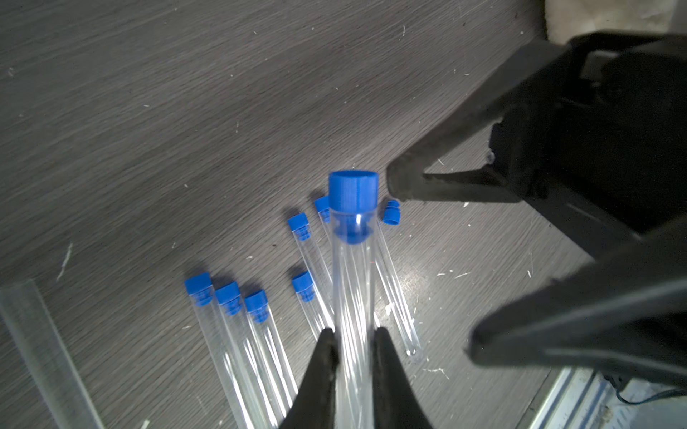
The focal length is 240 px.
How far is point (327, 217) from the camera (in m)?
0.210
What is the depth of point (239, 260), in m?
0.191
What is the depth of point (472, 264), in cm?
26.2
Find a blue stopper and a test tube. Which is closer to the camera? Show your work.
Blue stopper: pixel (299, 221), depth ≈ 19.5 cm
Test tube: pixel (354, 185), depth ≈ 6.7 cm
Comparison: 6.7 < 19.5
Answer: test tube
